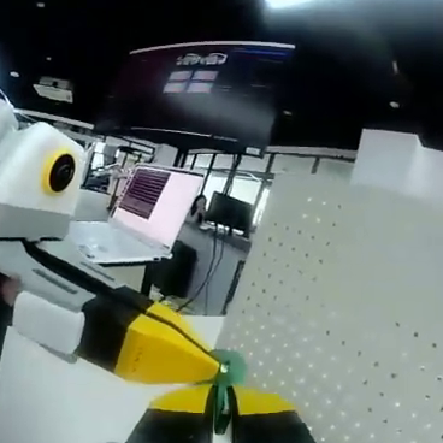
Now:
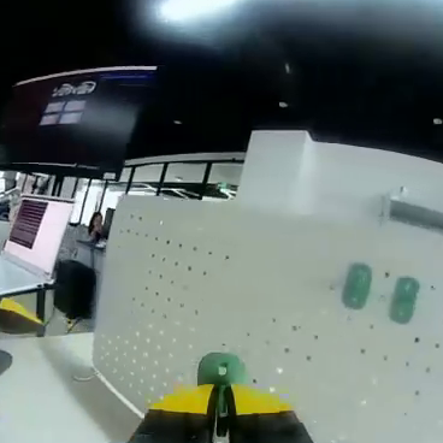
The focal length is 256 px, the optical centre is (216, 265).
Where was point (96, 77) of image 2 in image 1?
[227, 50]
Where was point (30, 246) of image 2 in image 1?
[147, 216]
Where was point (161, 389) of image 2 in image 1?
[303, 395]
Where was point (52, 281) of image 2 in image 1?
[170, 255]
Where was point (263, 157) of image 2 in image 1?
[374, 156]
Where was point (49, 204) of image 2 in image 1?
[172, 174]
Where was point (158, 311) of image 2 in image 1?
[323, 306]
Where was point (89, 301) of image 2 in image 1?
[185, 281]
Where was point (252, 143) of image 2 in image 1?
[363, 142]
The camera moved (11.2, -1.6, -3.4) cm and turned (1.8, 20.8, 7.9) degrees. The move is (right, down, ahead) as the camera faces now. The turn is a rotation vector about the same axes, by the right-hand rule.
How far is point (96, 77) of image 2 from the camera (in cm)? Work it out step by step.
Same point in image 1: (227, 50)
Lens distortion: too large to triangulate
Depth by eye ≈ 53.5 cm
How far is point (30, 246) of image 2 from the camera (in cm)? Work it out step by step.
Same point in image 1: (147, 216)
Lens distortion: too large to triangulate
Depth by eye ≈ 65.0 cm
